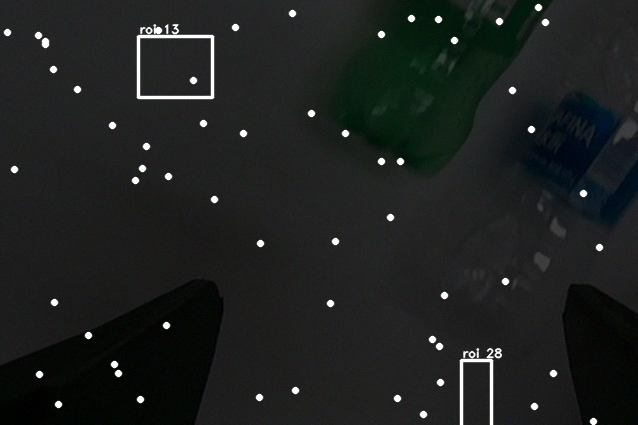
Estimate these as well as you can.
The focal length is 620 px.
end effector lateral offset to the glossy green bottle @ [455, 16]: right: 22 mm
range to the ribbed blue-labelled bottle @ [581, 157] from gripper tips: 156 mm
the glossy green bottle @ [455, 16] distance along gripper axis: 134 mm
